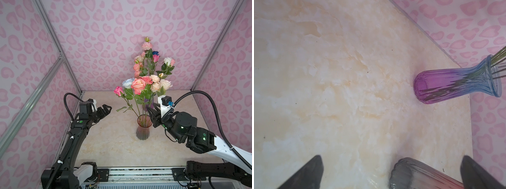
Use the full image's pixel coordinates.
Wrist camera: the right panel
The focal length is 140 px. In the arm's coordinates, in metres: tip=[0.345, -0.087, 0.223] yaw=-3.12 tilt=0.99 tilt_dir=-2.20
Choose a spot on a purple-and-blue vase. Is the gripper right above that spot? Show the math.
Purple-and-blue vase: at (452, 85)
Spot straight below the gripper: (303, 139)
Offset right in the image ≈ 0.330 m
Offset up in the image ≈ 0.121 m
Image right, in the arm's axes = (cos(yaw), sin(yaw)) = (cos(-3.12), sin(-3.12)) = (-1.000, -0.022)
Image up, in the arm's axes = (-sin(yaw), cos(yaw)) = (0.022, -1.000)
Move = offset right × image right + offset up × image up = 0.330 × (-1.000, -0.022) + 0.121 × (0.022, -1.000) = (-0.327, -0.128) m
Target = tip + move = (0.345, -0.087) + (-0.327, -0.128) = (0.018, -0.215) m
Distance to move = √((-0.327)² + (-0.128)²) = 0.351 m
Lined up (within 0.02 m)? 0.351 ≥ 0.02, so no
